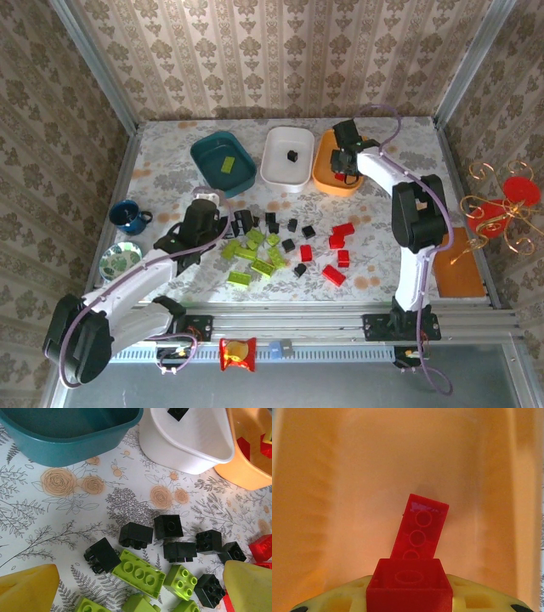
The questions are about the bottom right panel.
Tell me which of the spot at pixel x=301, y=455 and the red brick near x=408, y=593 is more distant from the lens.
The spot at pixel x=301, y=455

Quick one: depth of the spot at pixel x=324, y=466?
16.2 centimetres

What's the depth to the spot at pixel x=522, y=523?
10.9 centimetres

